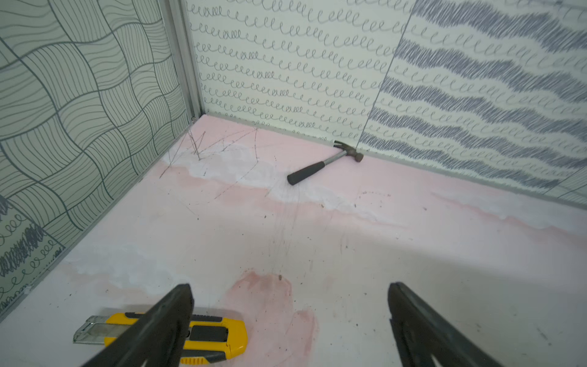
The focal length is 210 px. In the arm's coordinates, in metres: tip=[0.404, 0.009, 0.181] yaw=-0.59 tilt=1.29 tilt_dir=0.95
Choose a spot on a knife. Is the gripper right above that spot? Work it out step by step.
Knife: at (234, 333)
Going straight down, the gripper lands at: (274, 359)
Gap right in the image ~ -0.041 m
Gap up in the image ~ 0.016 m
Image right, in the arm's axes = (cos(yaw), sin(yaw)) = (cos(-0.59), sin(-0.59)) = (0.831, -0.556)
Image up, in the arm's axes = (-sin(yaw), cos(yaw)) = (0.556, 0.831)
Move = gap right * image right + gap up * image up = -0.041 * (0.831, -0.556) + 0.016 * (0.556, 0.831) = (-0.025, 0.036) m
Target = tip + move = (0.404, 0.009) + (-0.025, 0.036) = (0.379, 0.045) m
Length of the move = sqrt((-0.025)**2 + 0.036**2) = 0.044 m
Lined up (within 0.02 m)? 0.044 >= 0.02, so no
